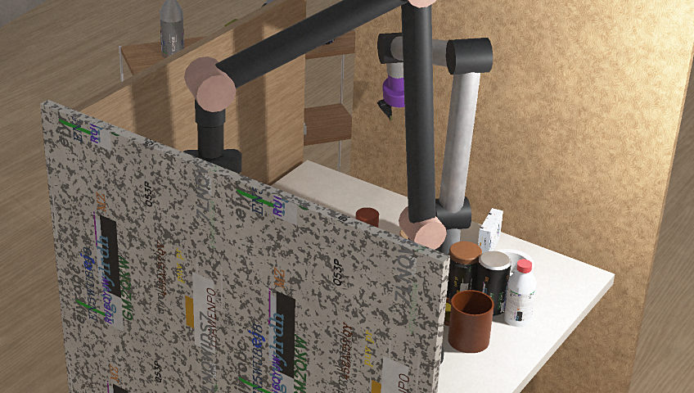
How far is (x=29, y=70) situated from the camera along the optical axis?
5.49 metres

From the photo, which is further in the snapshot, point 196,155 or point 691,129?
point 691,129

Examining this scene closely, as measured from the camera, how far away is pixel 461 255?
264.8 cm

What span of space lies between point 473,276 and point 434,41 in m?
0.49

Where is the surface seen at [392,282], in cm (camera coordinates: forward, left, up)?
(202.0, -7.0, -13.2)

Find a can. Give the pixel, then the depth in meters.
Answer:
(494, 277), 2.603 meters

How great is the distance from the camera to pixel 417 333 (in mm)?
2037

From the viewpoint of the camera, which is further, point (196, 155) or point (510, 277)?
point (510, 277)

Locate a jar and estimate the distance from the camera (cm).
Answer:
(462, 267), 264.5 cm

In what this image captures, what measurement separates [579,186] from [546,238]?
0.18 m

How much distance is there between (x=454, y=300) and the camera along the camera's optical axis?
2561 mm

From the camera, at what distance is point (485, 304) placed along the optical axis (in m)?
2.57

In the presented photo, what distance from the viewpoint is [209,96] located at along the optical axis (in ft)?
7.26

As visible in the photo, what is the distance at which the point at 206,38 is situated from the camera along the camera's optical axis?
8.909 ft

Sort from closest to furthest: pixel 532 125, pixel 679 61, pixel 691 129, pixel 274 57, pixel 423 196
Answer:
pixel 274 57 → pixel 423 196 → pixel 679 61 → pixel 532 125 → pixel 691 129

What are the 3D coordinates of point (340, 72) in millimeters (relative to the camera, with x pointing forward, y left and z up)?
(5574, 30, 529)

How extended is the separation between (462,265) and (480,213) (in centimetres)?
58.5

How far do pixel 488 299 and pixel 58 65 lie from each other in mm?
3421

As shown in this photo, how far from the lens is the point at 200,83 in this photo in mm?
2197
